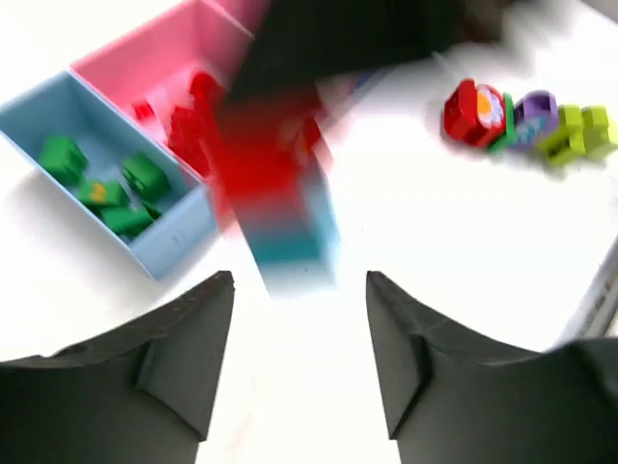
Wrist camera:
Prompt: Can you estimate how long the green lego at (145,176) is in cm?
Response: ~4 centimeters

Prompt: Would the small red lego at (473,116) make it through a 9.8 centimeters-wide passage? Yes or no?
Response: yes

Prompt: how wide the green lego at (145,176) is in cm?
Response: ~3 centimeters

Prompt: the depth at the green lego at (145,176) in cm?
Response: ~32 centimeters

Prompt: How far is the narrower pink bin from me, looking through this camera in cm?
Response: ~38 centimeters

